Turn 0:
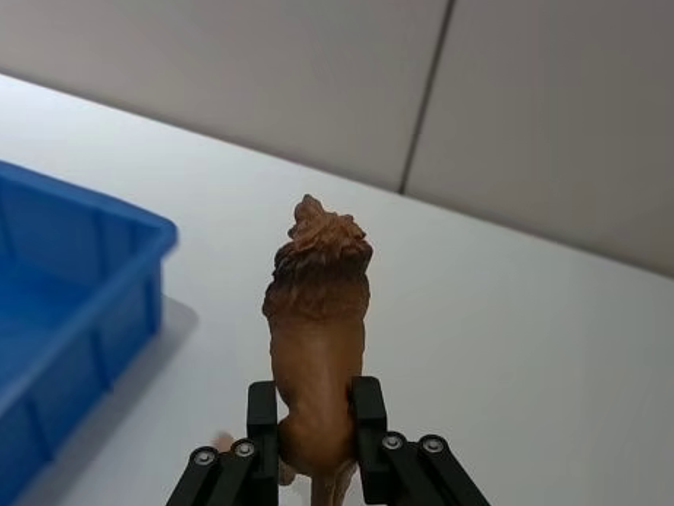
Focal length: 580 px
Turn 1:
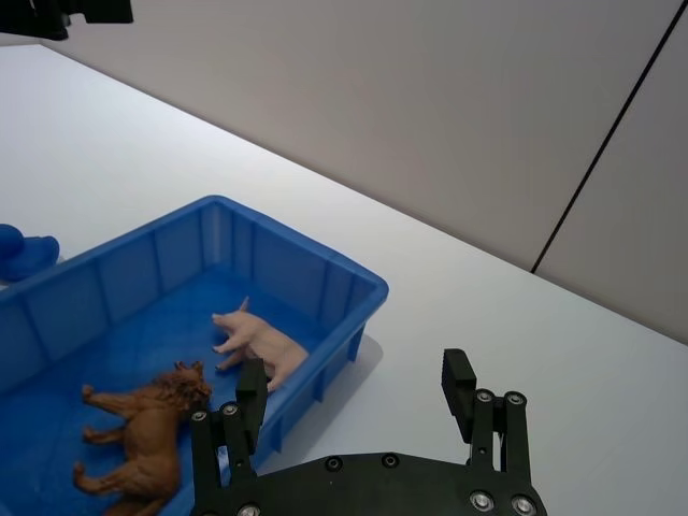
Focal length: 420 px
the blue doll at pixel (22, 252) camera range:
13.3 inches.
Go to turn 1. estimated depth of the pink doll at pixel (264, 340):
12.0 inches.
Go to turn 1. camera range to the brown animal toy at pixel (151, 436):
9.2 inches.
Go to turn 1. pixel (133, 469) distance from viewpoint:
8.7 inches.
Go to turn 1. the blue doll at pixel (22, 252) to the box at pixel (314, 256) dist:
9.3 inches.
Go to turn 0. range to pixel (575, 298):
17.0 inches.
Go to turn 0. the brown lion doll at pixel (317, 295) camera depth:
6.6 inches.
